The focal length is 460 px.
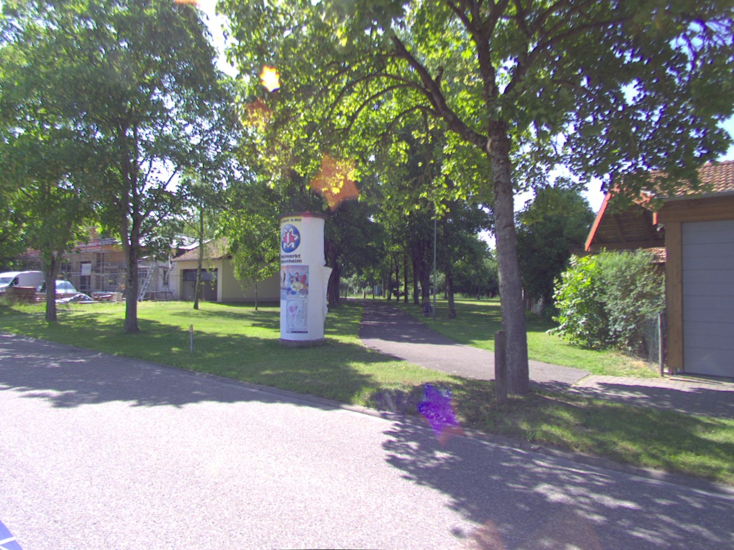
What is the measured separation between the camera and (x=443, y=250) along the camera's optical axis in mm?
23720

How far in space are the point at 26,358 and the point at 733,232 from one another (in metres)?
13.9

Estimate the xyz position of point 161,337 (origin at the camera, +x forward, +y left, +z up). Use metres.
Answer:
(13.72, 6.36, -1.88)

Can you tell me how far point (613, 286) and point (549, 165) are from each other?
4.44m

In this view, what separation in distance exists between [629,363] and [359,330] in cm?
894

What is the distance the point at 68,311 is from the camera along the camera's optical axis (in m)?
24.4

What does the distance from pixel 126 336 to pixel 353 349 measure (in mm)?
7615

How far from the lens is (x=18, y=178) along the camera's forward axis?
33.6 ft

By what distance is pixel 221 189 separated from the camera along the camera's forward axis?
13.1 m

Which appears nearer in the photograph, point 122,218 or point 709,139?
point 709,139

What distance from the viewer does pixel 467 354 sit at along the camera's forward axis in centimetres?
1099

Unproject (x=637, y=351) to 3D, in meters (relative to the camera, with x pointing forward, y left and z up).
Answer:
(10.12, -5.66, -1.56)

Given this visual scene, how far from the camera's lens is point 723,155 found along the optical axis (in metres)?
6.99

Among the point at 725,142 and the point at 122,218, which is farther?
the point at 122,218

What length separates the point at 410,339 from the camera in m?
14.0

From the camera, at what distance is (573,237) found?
813 inches

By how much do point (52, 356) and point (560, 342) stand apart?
504 inches

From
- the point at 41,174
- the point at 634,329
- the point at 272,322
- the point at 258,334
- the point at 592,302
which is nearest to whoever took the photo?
the point at 41,174

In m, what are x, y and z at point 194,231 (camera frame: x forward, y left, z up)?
(27.36, 10.64, 2.58)

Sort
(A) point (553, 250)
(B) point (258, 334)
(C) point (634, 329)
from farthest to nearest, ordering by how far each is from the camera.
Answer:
(A) point (553, 250) > (B) point (258, 334) > (C) point (634, 329)

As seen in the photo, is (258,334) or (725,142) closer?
(725,142)

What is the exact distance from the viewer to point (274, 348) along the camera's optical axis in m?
11.3

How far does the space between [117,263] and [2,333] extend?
29.3 metres
